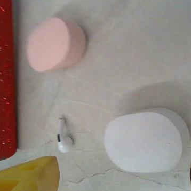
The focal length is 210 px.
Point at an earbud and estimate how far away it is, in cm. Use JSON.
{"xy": [63, 138], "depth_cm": 20.2}
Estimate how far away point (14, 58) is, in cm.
24.3
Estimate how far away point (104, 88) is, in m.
0.182
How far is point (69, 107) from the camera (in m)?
0.208
